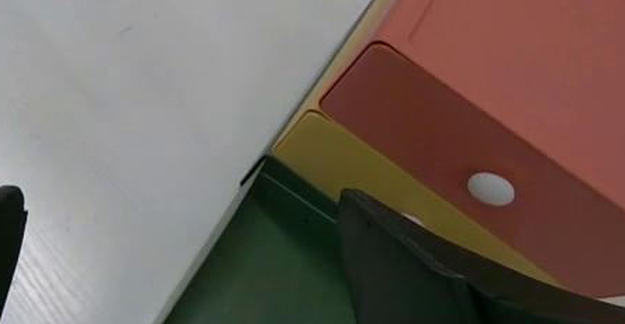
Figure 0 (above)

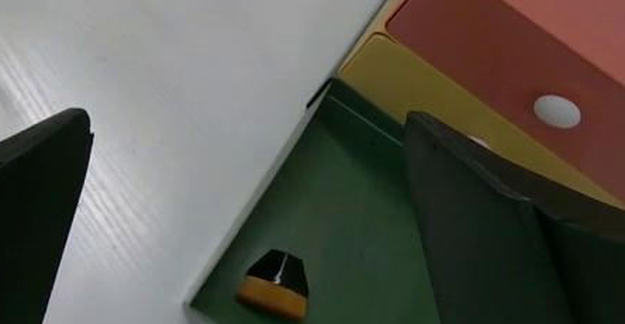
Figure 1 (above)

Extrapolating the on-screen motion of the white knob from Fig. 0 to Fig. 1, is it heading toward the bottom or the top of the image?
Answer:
the top
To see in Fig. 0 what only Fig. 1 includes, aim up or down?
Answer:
down
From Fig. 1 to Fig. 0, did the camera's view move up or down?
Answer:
up
